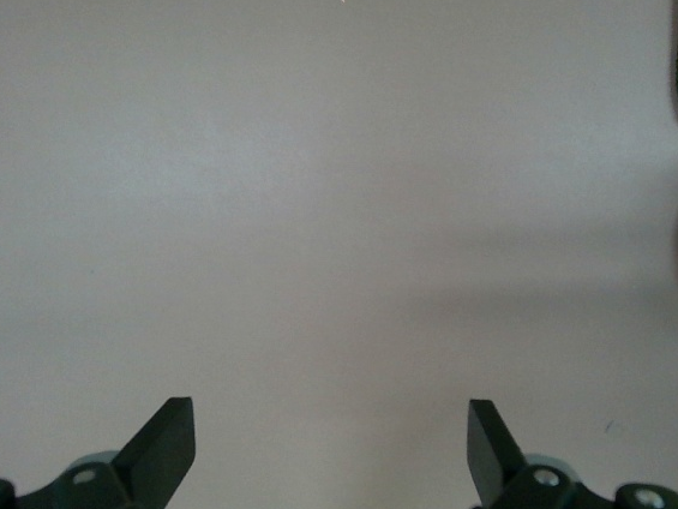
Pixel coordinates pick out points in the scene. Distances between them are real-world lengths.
**Between the point at (237, 143) and the point at (342, 120), what's the distance? Answer in a sentence.**
I get 0.142 m.

**what is distance between the point at (468, 319) and the point at (131, 468)
Answer in a sentence.**
I'd say 0.565 m.

**closest to cam between the point at (131, 468) and the point at (342, 120)? Answer in a sentence.**
The point at (131, 468) is closer to the camera.

**Compute the norm of the vector from the point at (317, 215) to the point at (461, 245). Answer in a sentence.**
I'd say 0.197 m.

**Tell me the distance from the camera to the point at (468, 319). Tell me briefly.**
Approximately 0.632 m.

